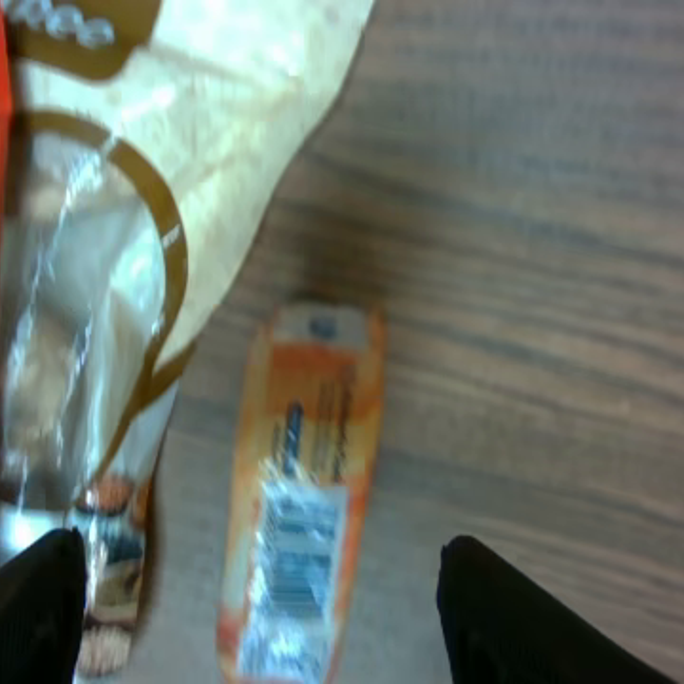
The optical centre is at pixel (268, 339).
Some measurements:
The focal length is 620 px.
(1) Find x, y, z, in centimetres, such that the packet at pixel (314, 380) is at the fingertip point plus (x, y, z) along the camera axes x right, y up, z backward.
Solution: [0.8, 2.7, -1.5]
